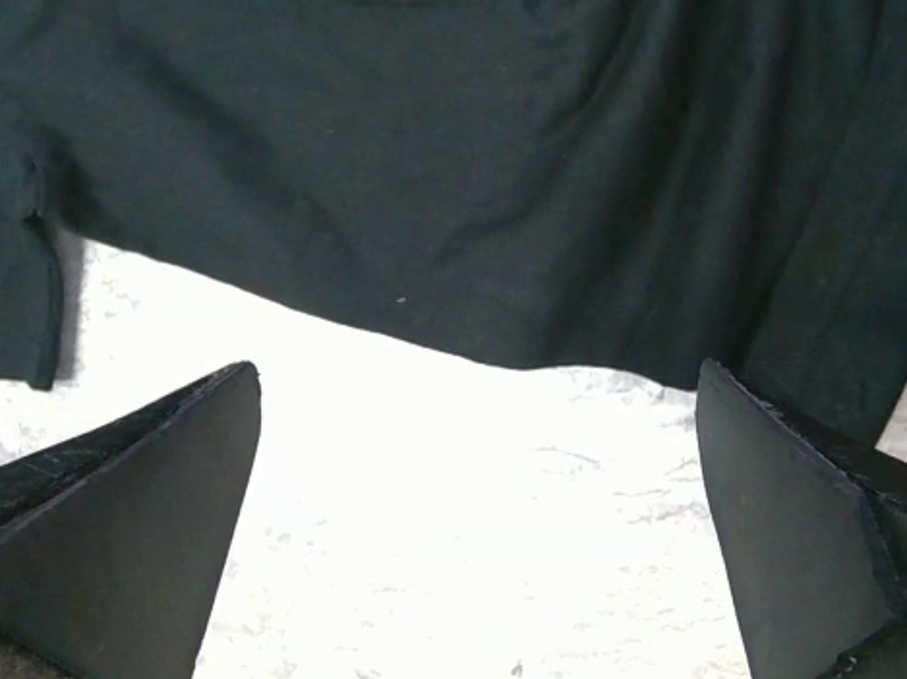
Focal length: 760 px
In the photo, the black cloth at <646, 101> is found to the right of the gripper.
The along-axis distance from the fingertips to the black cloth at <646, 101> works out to 9.9 centimetres.
